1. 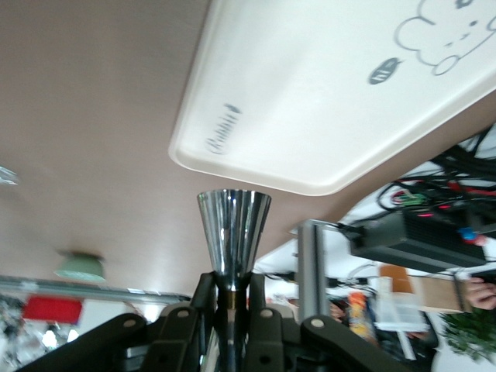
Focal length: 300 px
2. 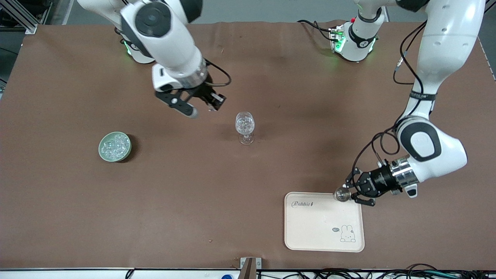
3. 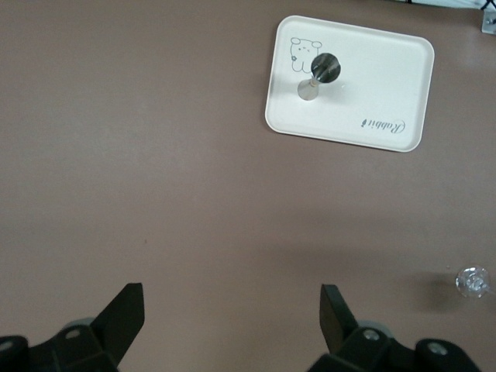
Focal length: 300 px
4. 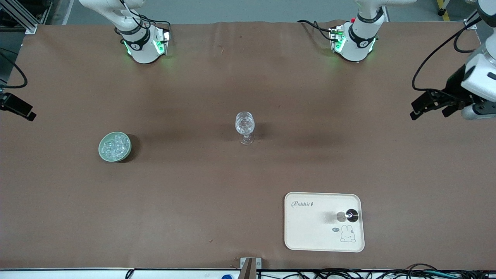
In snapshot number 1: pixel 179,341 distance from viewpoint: 3.7 inches
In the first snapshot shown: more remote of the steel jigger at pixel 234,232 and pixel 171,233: Pixel 171,233
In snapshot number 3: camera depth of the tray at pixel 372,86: 22.8 inches
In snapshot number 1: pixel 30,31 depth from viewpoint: 8.8 inches
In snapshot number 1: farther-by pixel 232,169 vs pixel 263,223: 8.6 inches
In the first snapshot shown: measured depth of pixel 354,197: 17.4 inches
